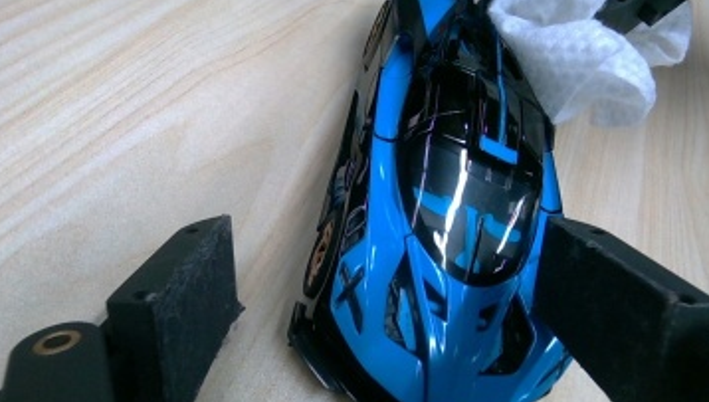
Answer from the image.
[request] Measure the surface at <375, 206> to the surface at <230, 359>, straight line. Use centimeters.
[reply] 4.9
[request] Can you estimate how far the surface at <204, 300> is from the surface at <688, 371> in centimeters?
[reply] 7.6
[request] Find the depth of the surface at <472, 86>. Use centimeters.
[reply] 11.5
